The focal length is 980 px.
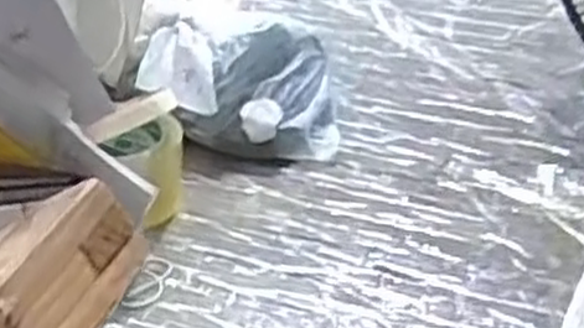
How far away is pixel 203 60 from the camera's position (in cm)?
83.8

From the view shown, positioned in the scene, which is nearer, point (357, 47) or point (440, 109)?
point (440, 109)

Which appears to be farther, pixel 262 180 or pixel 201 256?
pixel 262 180

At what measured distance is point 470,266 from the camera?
739 mm

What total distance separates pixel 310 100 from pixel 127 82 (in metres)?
0.165

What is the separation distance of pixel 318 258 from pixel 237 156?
5.61 inches

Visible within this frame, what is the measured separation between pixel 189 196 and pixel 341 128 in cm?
17.5

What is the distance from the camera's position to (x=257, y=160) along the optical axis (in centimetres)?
84.0

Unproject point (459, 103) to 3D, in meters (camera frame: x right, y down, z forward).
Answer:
(0.162, -0.058, 0.973)

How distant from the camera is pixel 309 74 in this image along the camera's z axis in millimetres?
885

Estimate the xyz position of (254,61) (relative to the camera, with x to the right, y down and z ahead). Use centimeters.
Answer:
(-3.2, -8.7, 84.3)

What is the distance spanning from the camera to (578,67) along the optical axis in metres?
1.049

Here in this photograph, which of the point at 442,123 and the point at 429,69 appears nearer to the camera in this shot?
the point at 442,123

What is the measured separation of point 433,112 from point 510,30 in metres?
0.232

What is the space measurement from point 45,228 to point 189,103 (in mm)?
564

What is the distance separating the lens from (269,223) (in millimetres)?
781

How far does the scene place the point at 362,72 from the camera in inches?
40.11

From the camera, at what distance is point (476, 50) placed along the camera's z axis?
1.072 meters

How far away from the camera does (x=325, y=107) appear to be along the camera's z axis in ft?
2.916

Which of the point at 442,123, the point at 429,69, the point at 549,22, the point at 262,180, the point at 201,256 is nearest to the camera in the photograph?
the point at 201,256

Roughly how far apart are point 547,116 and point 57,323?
29.71 inches

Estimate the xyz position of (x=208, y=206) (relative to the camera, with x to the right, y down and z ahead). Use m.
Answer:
(-0.068, 0.034, 0.796)

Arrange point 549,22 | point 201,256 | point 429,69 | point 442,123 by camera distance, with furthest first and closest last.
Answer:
point 549,22
point 429,69
point 442,123
point 201,256
